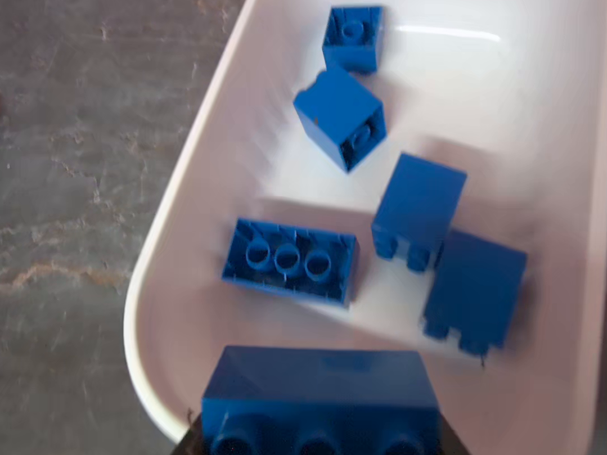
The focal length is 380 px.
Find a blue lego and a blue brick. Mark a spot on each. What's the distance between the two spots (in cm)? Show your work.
Blue lego: at (421, 197), depth: about 17.2 cm
Blue brick: at (481, 267), depth: about 15.6 cm
Offset in the image plane: about 3.4 cm
Depth offset = 17.2 - 15.6 = 1.6 cm
Straight-line distance = sqrt(offset in the image plane^2 + depth offset^2) = sqrt(3.4^2 + 1.6^2) = 3.8 cm
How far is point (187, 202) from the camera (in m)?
0.171
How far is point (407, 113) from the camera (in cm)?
22.3
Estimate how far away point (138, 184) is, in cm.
25.5
